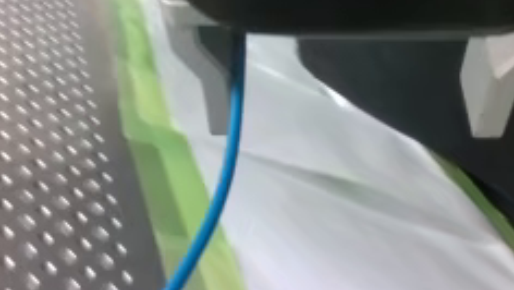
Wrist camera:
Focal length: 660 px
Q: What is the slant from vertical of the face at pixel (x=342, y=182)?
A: 84 deg
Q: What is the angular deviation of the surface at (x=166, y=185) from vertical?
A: 90 deg
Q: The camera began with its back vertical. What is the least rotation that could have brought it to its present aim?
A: 26 deg
